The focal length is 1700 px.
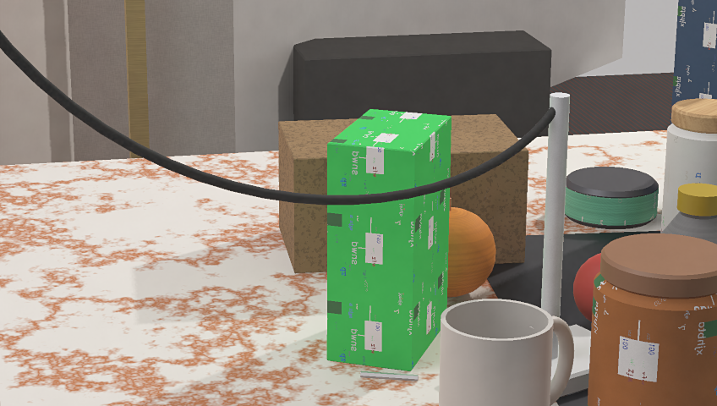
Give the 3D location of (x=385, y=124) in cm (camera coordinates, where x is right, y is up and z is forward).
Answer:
(2.0, 5.6, 121.1)

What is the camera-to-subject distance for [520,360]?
1022 mm

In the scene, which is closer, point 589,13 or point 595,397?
point 595,397

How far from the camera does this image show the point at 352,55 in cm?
448.9

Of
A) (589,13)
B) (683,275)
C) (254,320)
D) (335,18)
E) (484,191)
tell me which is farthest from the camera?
(589,13)

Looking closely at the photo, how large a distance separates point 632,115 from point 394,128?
4434 millimetres

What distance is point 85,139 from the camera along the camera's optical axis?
3961 millimetres

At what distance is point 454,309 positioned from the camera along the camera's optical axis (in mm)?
1067

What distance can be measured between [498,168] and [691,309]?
411mm

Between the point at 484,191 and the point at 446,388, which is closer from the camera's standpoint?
the point at 446,388

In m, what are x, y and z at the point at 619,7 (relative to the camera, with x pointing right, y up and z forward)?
(0.958, 0.719, 6.242)

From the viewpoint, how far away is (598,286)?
1024mm

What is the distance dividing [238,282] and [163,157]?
0.413m

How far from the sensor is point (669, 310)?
0.989 m

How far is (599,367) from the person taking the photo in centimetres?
102.8

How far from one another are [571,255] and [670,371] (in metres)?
0.432

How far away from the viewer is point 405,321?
3.893 ft
